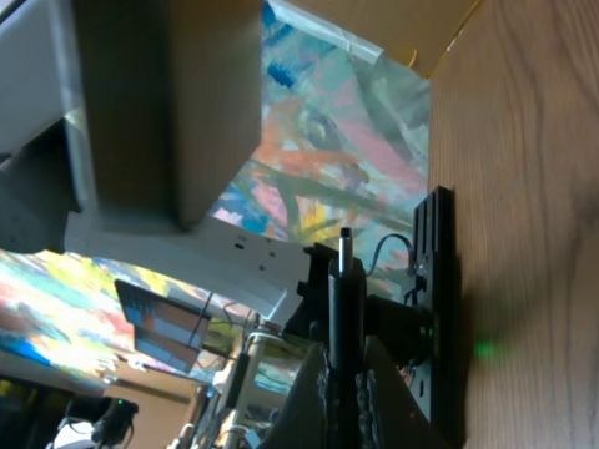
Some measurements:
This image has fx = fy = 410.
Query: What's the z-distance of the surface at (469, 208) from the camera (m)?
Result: 0.456 meters.
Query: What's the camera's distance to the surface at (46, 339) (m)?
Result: 3.287 meters.
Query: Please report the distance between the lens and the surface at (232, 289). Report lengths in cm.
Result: 35.1 centimeters.
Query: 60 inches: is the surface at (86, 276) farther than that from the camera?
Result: Yes.
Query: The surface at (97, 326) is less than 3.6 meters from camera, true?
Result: Yes.
